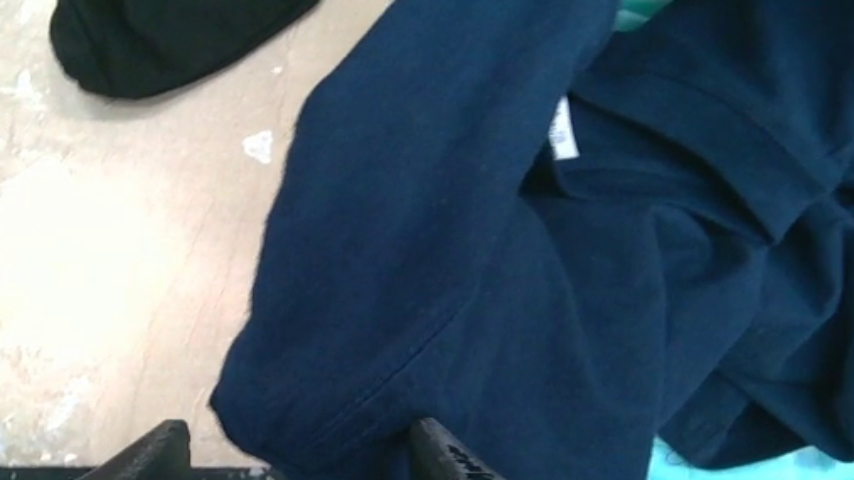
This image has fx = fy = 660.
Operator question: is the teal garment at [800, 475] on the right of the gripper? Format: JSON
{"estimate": true}
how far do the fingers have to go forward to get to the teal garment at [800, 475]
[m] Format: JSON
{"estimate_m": 0.087}
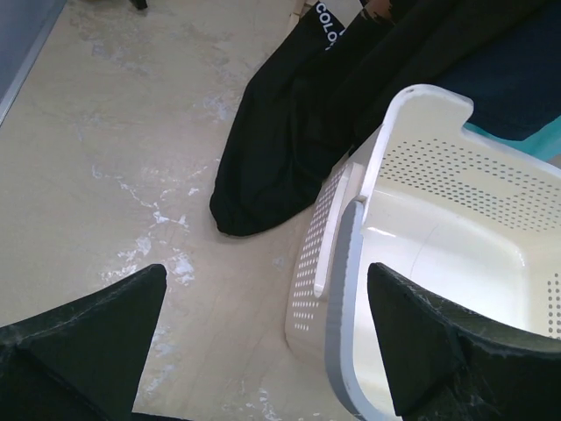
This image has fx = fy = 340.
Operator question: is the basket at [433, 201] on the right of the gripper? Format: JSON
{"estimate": true}
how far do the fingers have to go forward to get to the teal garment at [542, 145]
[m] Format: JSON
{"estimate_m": 0.196}
